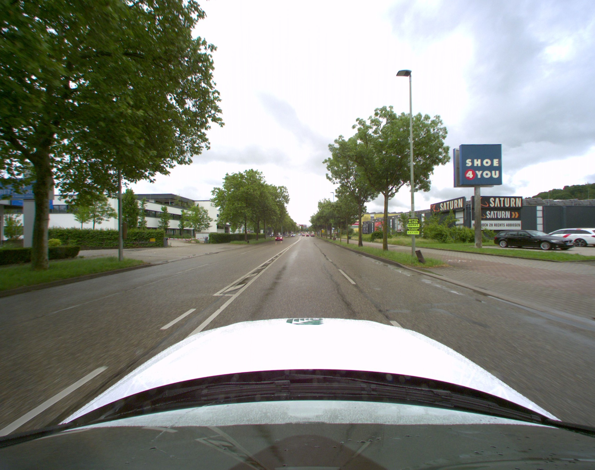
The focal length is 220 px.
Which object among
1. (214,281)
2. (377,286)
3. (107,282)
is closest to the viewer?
(377,286)

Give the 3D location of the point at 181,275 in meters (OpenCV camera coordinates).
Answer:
(-4.78, 1.65, 8.89)

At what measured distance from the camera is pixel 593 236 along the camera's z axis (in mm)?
16764

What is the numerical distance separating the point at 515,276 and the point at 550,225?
125 ft

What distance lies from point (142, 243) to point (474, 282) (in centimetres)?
2933

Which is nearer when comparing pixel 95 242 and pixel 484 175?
pixel 484 175

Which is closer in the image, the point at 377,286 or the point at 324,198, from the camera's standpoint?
the point at 377,286

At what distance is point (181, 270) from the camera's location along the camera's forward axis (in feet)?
33.3

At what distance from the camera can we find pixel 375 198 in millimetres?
24555

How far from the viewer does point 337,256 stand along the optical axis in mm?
15695

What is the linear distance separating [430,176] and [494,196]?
74.1ft

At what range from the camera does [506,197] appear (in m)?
30.5

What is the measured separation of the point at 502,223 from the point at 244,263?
3610 centimetres

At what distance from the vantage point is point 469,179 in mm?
16595

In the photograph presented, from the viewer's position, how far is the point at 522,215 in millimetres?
31233

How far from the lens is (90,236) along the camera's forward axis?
25.0 meters

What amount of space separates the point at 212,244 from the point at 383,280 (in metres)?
31.1

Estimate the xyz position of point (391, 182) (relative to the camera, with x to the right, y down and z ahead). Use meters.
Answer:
(6.31, -3.58, 15.65)

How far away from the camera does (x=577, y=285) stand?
5.93m

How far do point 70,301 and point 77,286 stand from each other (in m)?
2.64

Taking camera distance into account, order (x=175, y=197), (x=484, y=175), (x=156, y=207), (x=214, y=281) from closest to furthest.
(x=214, y=281) < (x=484, y=175) < (x=156, y=207) < (x=175, y=197)

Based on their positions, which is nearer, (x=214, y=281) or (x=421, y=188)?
(x=214, y=281)

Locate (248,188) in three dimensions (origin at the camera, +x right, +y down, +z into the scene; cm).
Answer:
(-847, -706, 3573)
